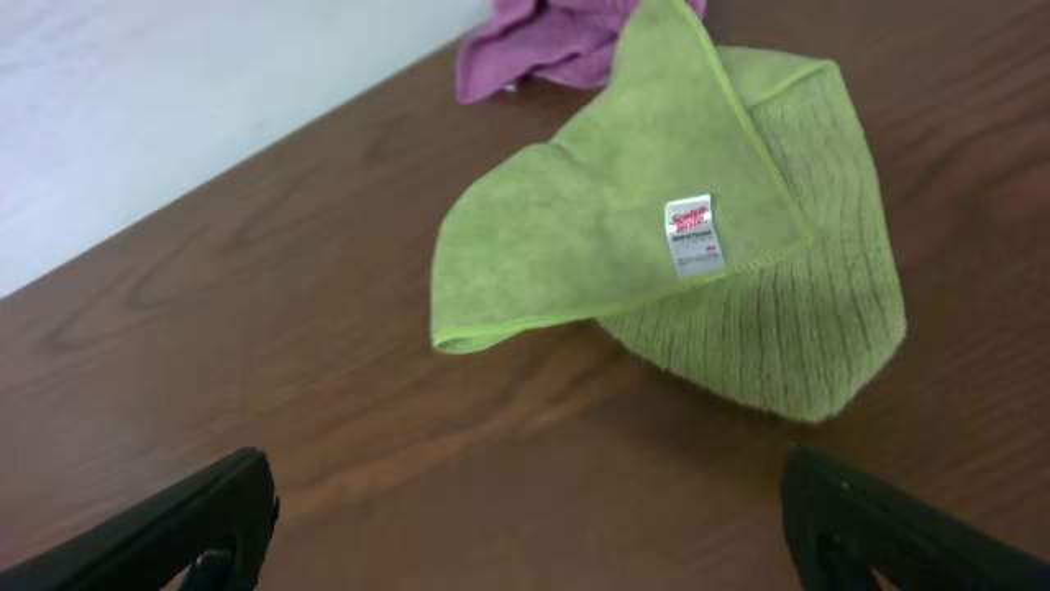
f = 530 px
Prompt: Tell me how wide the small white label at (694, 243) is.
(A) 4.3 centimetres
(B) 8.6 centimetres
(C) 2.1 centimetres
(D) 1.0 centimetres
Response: C

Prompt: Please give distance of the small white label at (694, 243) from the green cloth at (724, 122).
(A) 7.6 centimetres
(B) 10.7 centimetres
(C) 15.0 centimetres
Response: A

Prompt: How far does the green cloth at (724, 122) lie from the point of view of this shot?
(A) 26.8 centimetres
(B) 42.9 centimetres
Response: A

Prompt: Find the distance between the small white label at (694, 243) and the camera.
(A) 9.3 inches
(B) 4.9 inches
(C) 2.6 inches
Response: A

